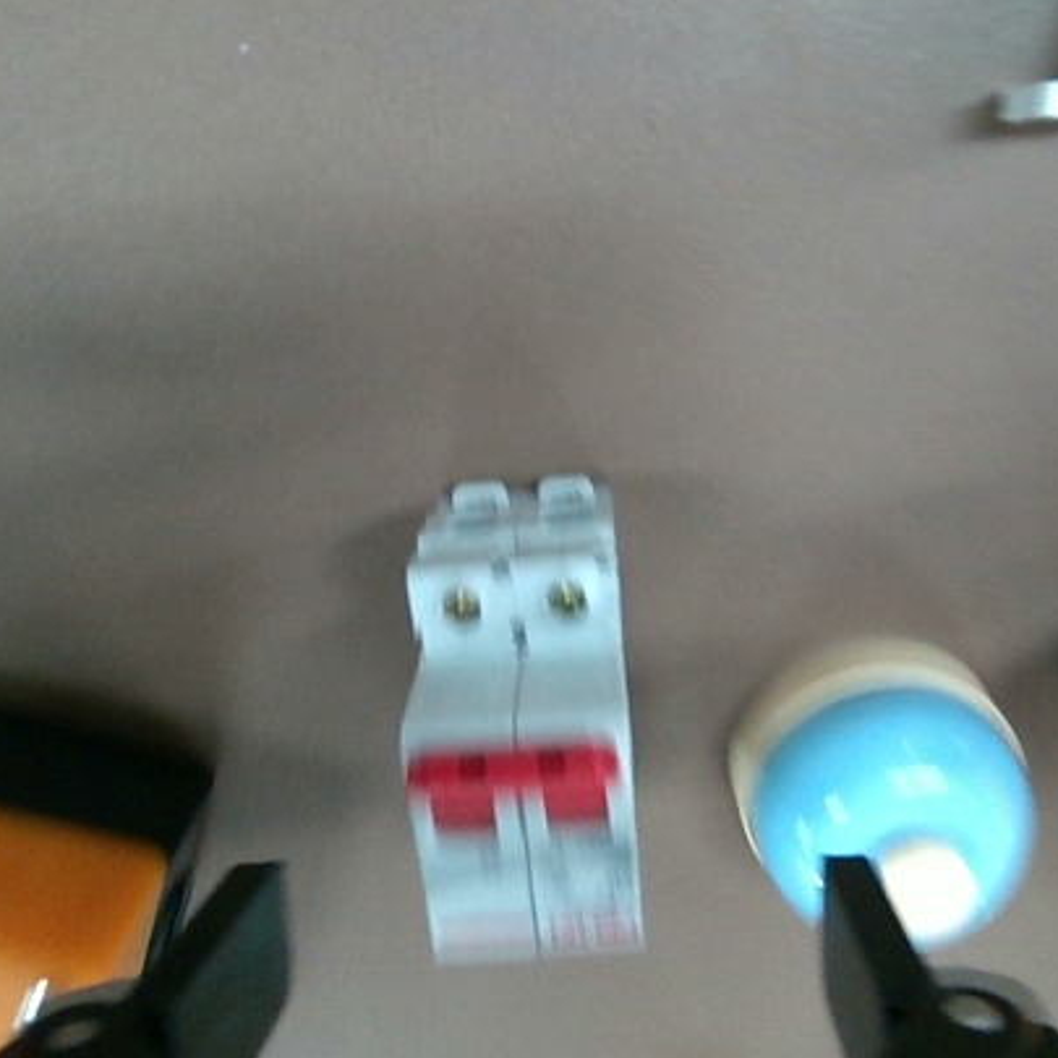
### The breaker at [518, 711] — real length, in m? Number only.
0.088

